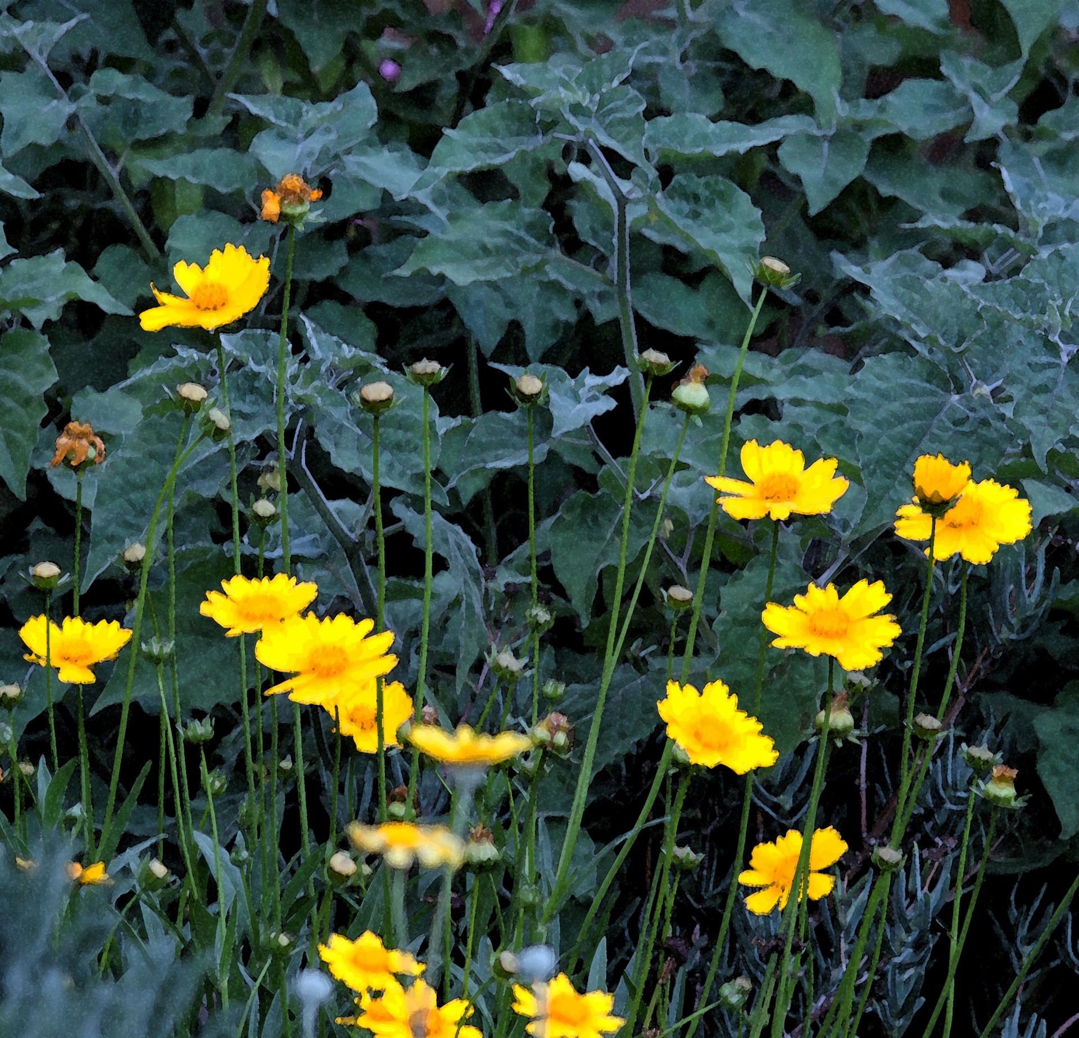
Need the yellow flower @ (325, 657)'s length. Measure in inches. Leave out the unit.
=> 1.9
